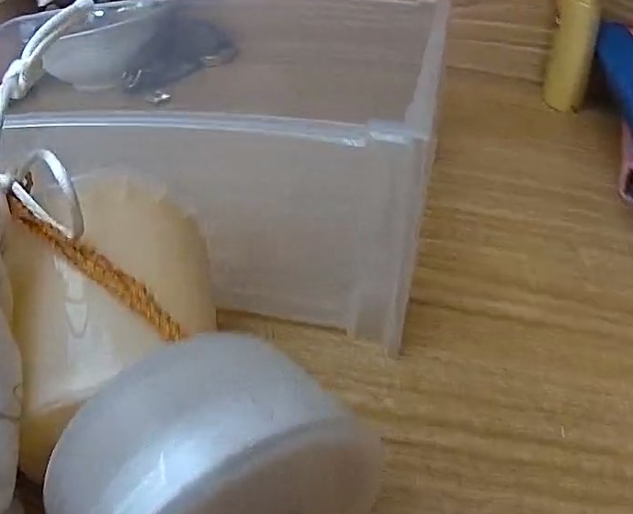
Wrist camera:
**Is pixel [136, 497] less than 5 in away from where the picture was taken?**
Yes.

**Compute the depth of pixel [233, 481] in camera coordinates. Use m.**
0.079 m.

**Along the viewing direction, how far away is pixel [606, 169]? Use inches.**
11.3 in.

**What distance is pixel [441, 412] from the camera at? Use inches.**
6.4 in.

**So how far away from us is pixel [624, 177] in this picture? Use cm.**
26.1 cm.

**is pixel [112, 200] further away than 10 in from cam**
No.

